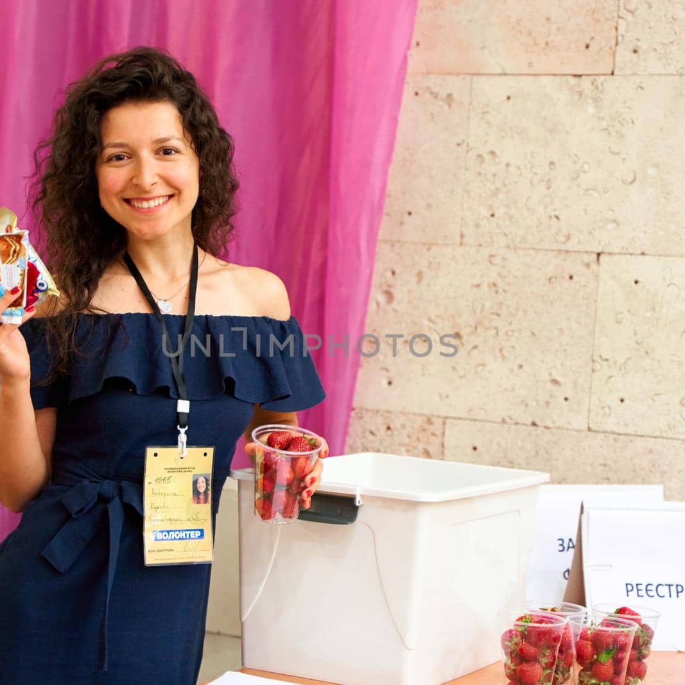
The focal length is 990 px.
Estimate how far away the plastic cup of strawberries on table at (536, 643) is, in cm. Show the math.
Opposite edges: (536, 610), (536, 684)
Real size ~ 10.1 cm
Size in the image = 684 - 610 = 74 px
Distance from the camera = focal length * real size / size in the image = 990 * 10.1 / 74 = 135.1 cm
